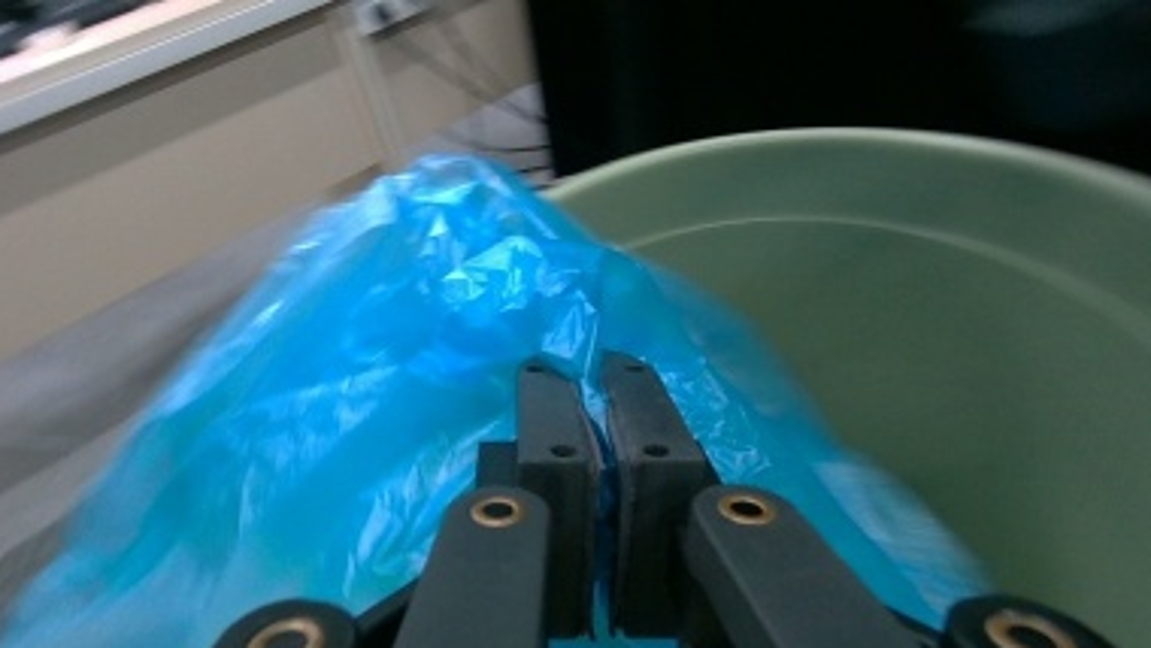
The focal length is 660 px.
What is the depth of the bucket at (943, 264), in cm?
22.0
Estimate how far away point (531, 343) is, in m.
0.134
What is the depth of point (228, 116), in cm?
132.0
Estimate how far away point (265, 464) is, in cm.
15.3
